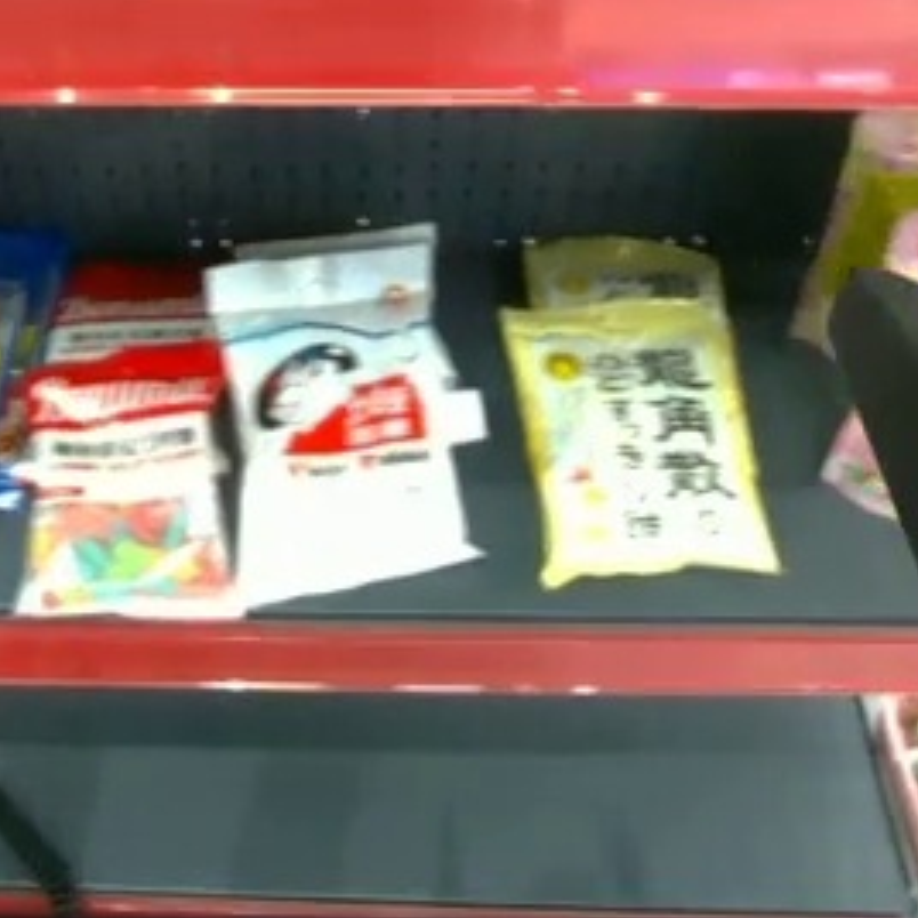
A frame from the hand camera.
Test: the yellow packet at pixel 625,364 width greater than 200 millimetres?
no
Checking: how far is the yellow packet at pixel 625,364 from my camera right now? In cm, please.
70.4 centimetres
